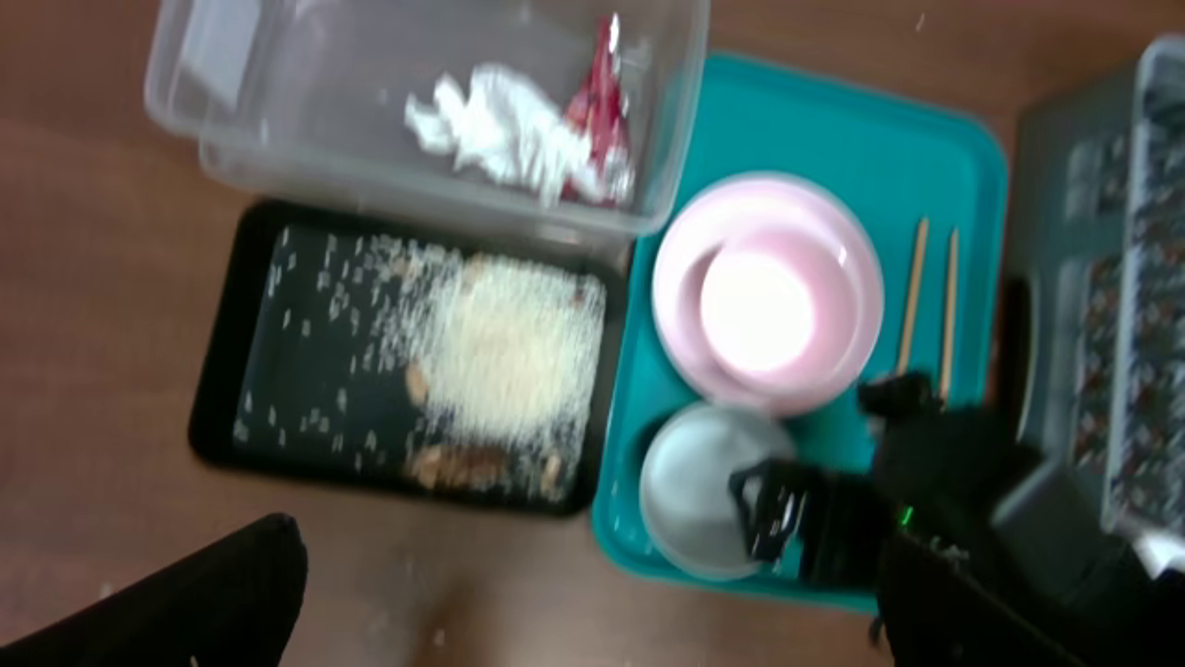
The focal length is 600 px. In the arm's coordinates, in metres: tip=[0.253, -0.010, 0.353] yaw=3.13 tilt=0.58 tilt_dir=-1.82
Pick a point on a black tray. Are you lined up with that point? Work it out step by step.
Black tray: at (232, 432)
Where the gripper would land: (516, 432)
Error right in the image ≈ -0.198 m
Error up in the image ≈ -0.002 m
Image right, in the arm's axes = (cos(yaw), sin(yaw)) = (cos(3.13), sin(3.13)) = (-1.000, 0.012)
Image up, in the arm's axes = (-sin(yaw), cos(yaw)) = (-0.012, -1.000)
Move = error right · image right + error up · image up = -0.198 · (-1.000, 0.012) + (-0.002) · (-0.012, -1.000) = (0.198, 0.000) m
New position = tip + move = (0.253, -0.010) + (0.198, 0.000) = (0.451, -0.010) m
Length of the move = √(0.198² + 0.000²) = 0.198 m
Lined up (within 0.02 m)? 0.198 ≥ 0.02, so no
